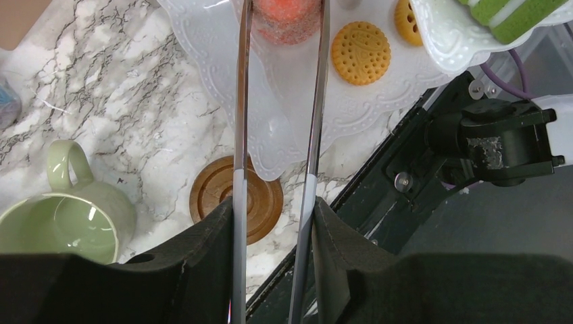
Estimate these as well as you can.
Q1. is the robot hand on the right or left of the brown coaster @ column 211, row 189 in this shot?
A1. right

Q2. Would carrying the brown coaster @ column 211, row 189 to the green layered cake move it farther from the camera or closer to the camera?
A2. closer

Q3. On which side of the round yellow cookie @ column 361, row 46 do the gripper's jaws appear in the photo, left or right?
A3. left

Q4. Considering only horizontal position, should the green layered cake be moved right or left to be centred in the frame?
A4. left

Q5. To end up at the pale green mug, should the round yellow cookie be nudged left or right?
A5. left

